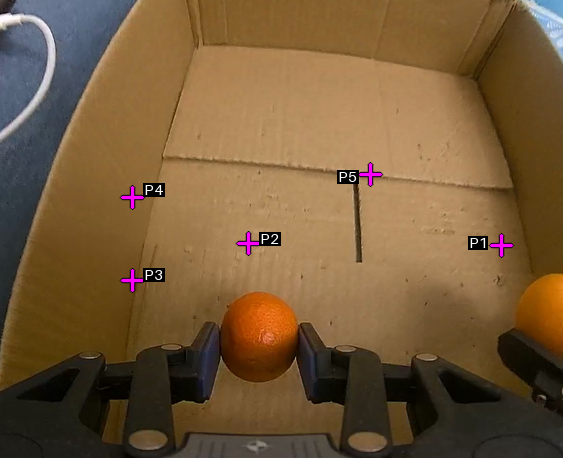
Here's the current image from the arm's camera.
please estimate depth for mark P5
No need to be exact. 253 millimetres from the camera.
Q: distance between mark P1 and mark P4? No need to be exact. About 246 millimetres, straight-line.
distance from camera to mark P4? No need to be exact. Roughly 202 millimetres from the viewpoint.
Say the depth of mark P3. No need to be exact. Approximately 203 millimetres.
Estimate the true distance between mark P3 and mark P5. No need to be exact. Estimated: 171 millimetres.
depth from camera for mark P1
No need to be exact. Maybe 232 millimetres.
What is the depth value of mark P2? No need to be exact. Somewhere near 227 millimetres.
